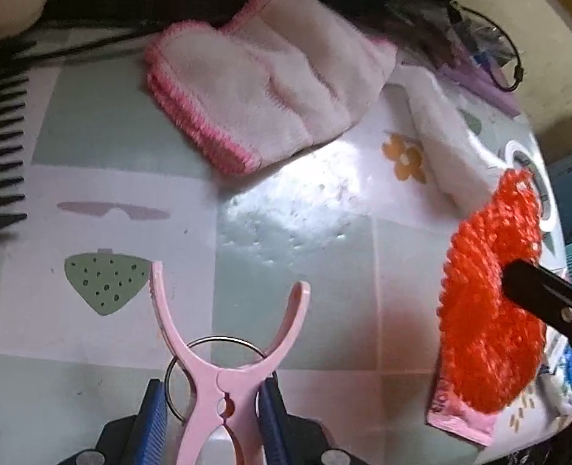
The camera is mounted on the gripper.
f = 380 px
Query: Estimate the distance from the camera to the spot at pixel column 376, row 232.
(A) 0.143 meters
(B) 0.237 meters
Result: (B) 0.237 meters
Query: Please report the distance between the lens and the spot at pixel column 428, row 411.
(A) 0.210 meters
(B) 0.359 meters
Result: (A) 0.210 meters
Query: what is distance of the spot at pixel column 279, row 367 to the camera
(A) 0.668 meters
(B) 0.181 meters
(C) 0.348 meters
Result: (B) 0.181 meters
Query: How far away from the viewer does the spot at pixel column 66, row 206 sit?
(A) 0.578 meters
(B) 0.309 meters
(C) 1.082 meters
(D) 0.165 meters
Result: (D) 0.165 meters
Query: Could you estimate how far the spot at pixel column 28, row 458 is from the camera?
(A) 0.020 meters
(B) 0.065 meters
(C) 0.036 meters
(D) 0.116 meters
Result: (D) 0.116 meters
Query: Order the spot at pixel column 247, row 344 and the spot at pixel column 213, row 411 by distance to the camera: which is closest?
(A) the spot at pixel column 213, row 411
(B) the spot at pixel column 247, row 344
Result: (A) the spot at pixel column 213, row 411
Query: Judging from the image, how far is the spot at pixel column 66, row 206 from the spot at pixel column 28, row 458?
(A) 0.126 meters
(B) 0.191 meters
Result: (A) 0.126 meters
